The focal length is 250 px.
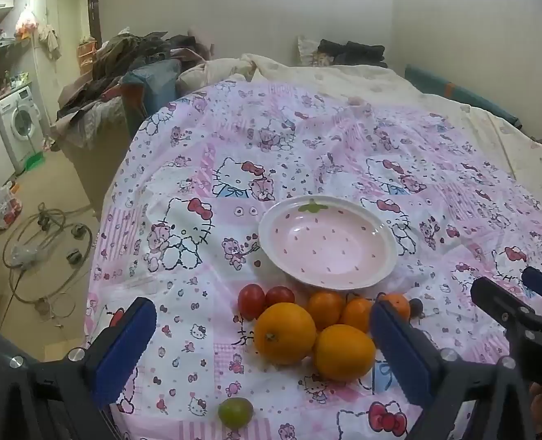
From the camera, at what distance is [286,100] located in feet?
2.498

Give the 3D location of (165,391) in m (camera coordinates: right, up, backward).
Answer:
(-0.097, -0.160, -0.181)

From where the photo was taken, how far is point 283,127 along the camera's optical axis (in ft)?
1.985

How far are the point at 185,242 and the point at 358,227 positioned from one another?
266 millimetres

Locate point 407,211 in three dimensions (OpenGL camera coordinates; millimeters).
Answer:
(248, 17, -411)

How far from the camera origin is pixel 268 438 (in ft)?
0.519

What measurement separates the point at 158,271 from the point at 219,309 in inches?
3.64

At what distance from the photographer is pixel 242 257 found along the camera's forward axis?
32.6cm

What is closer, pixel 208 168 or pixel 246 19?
pixel 208 168

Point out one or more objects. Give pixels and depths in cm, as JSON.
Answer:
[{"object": "pink strawberry plate", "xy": [329, 242], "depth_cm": 37.0}, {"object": "pink cat-print sheet", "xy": [342, 138], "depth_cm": 58.1}]

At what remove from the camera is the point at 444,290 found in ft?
0.940

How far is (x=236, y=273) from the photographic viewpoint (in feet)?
1.002

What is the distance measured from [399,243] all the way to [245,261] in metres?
0.242

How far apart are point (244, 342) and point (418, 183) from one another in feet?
1.509

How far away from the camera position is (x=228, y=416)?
16.0 cm

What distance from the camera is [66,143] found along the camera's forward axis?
63.7cm

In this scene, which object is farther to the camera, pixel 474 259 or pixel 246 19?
pixel 246 19

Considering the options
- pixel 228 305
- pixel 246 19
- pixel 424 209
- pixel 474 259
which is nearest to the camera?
pixel 228 305
